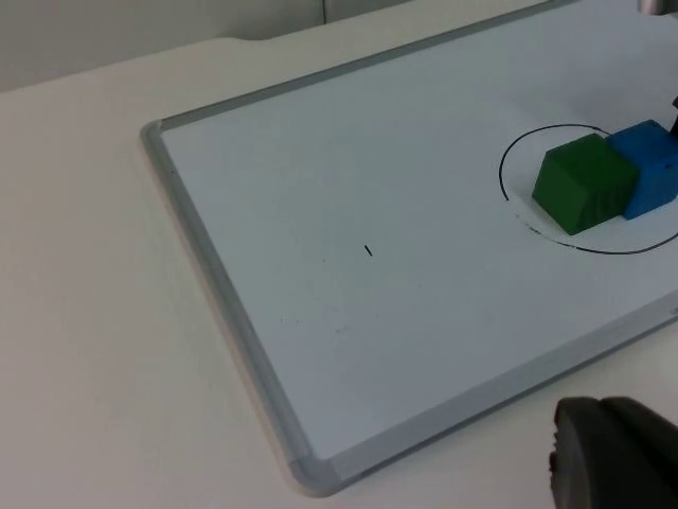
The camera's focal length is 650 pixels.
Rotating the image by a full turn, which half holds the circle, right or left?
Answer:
right
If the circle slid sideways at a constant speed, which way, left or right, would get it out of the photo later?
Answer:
left
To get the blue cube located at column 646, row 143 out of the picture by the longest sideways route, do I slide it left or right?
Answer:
left
